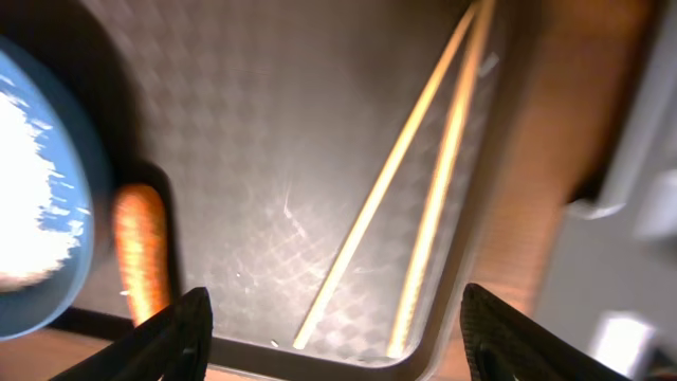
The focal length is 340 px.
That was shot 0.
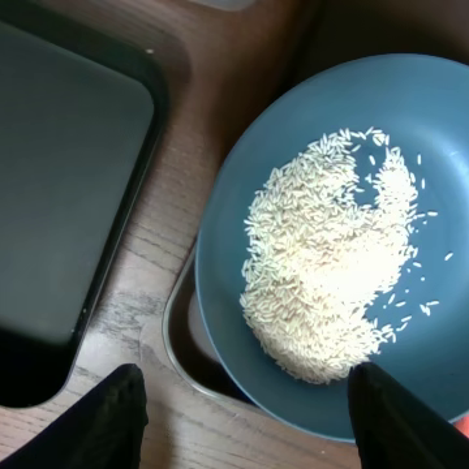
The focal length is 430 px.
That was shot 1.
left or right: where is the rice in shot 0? Left.
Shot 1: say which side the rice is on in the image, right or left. Right.
